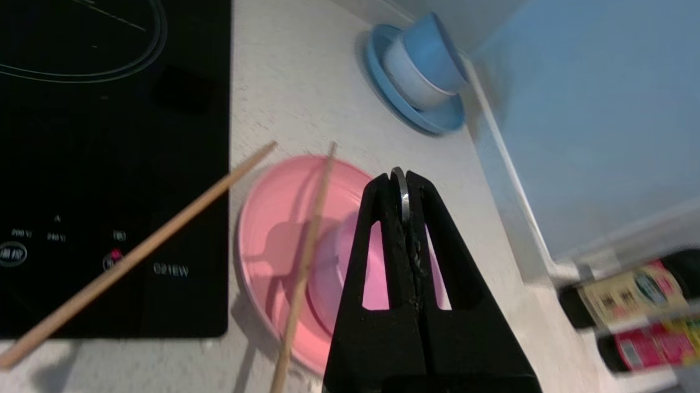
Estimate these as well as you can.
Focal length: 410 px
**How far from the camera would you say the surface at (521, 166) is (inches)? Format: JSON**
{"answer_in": 22.7}

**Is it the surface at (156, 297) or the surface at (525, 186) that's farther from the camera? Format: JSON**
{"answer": "surface at (525, 186)"}

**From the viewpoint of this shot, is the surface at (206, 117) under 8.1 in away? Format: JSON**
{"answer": false}

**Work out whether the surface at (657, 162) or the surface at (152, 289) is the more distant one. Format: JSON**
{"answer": "surface at (657, 162)"}

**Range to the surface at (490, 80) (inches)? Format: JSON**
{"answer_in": 25.3}

